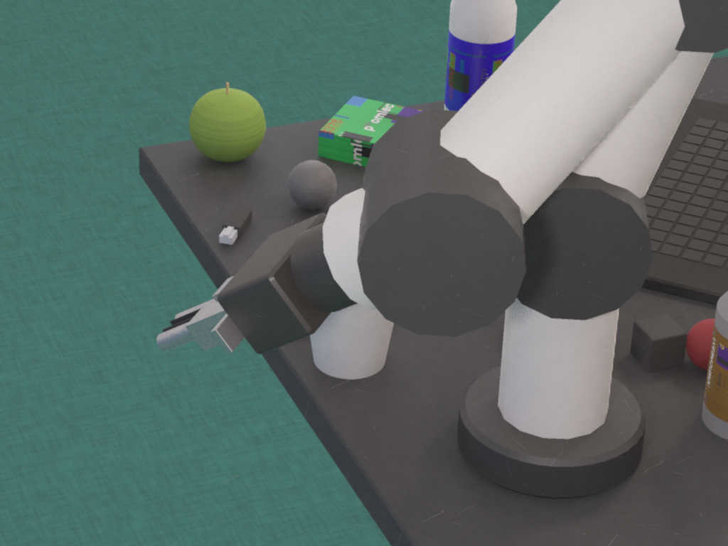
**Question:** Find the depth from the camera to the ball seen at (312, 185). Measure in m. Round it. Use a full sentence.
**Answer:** Looking through the camera, the ball seen at (312, 185) is about 1.9 m away.

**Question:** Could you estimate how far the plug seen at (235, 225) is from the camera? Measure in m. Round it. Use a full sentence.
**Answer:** In camera coordinates, the plug seen at (235, 225) has a depth of 1.9 m.

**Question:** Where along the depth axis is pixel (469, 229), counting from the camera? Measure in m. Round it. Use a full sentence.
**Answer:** Pixel (469, 229) is at a depth of 1.4 m.

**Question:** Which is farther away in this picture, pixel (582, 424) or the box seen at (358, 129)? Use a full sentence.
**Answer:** Comparing how far pixel (582, 424) and the box seen at (358, 129) are from the camera, the farther is the box seen at (358, 129).

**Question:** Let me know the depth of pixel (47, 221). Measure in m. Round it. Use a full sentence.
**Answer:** In camera coordinates, pixel (47, 221) has a depth of 3.7 m.

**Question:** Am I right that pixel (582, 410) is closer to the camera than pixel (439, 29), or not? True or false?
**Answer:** true

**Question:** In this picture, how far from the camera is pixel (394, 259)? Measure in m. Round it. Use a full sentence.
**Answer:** Pixel (394, 259) appears at a camera distance of 1.4 m.

